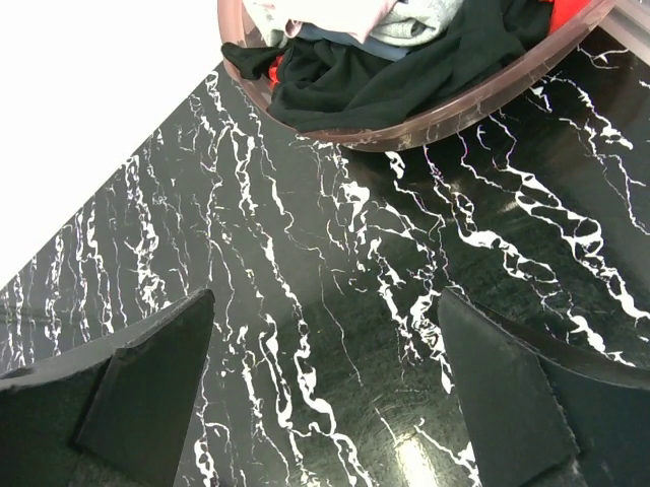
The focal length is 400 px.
depth order point (x=584, y=308) vs point (x=535, y=422) - farther: point (x=584, y=308)
farther from viewpoint point (x=631, y=307) vs point (x=325, y=254): point (x=325, y=254)
point (x=75, y=234) depth (meters): 0.740
range point (x=128, y=133) to point (x=75, y=234) (meters): 0.230
point (x=293, y=177) depth from viewpoint (meters): 0.481
point (x=128, y=133) camera depth (meters): 0.666
